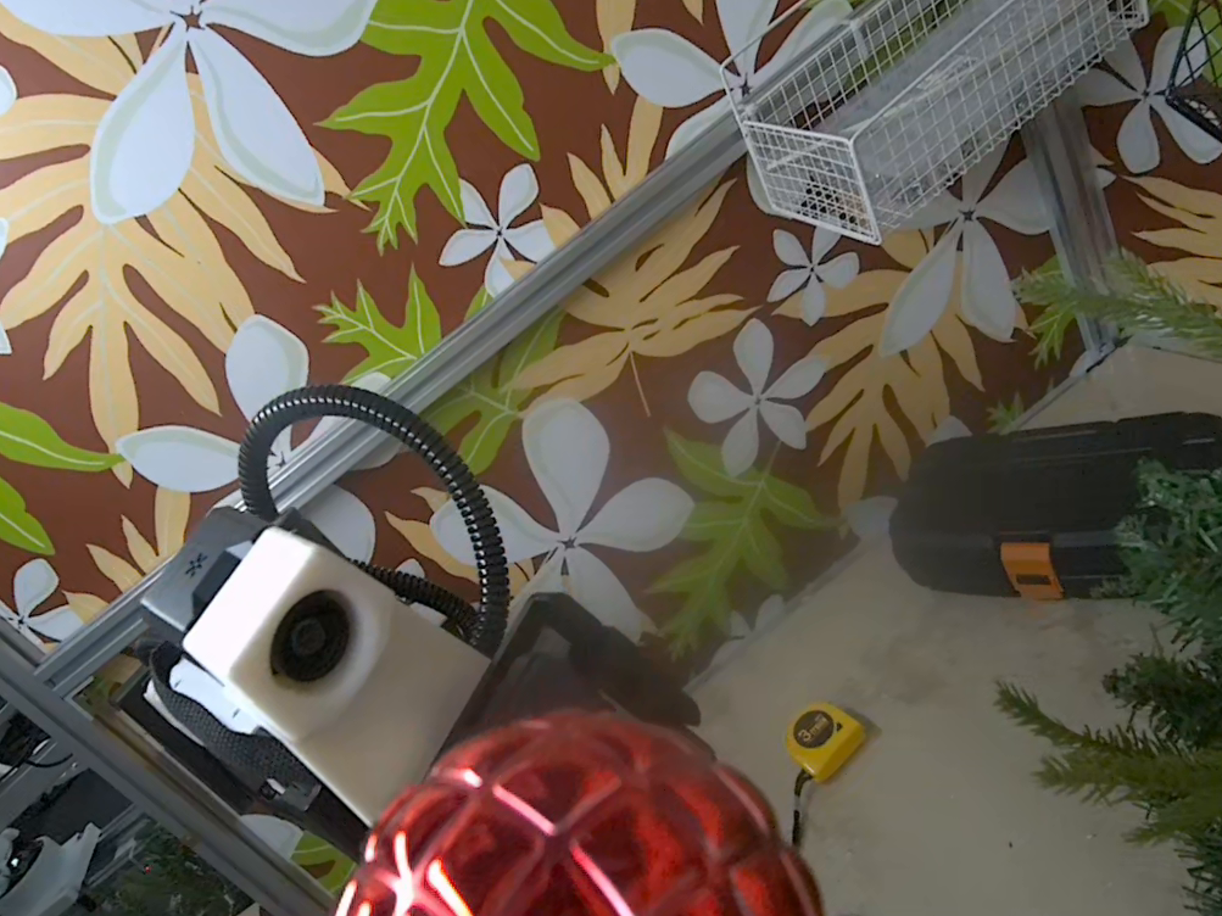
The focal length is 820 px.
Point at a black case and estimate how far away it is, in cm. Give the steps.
Location: (1039, 491)
Endpoints: (1057, 427), (1077, 594)
Apparent span = sqrt((1077 - 1057)^2 + (594 - 427)^2) = 168 px
Actual span: about 14.2 cm
Depth = focal length * actual span / apparent span = 820 * 14.2 / 168 = 69.3 cm
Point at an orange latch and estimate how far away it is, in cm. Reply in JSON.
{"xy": [1031, 573], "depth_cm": 66.5}
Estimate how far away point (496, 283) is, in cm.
70.3
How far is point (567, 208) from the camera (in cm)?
70.1
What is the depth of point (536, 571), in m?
0.812
